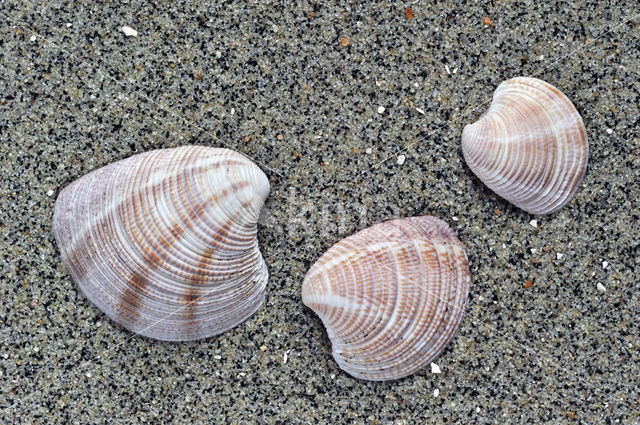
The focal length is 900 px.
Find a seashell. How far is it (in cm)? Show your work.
Location: (167, 240)
Edges: (53, 226), (259, 252)
Size in pixels = √((259 - 53)² + (252 - 226)²) = 208 px
True size ≈ 3.0 cm
Depth = focal length · true size / size in pixels = 900 · 3.0 / 208 = 13.0 cm
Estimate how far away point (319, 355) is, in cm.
13.6
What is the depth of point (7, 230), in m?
0.135
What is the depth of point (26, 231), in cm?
13.5
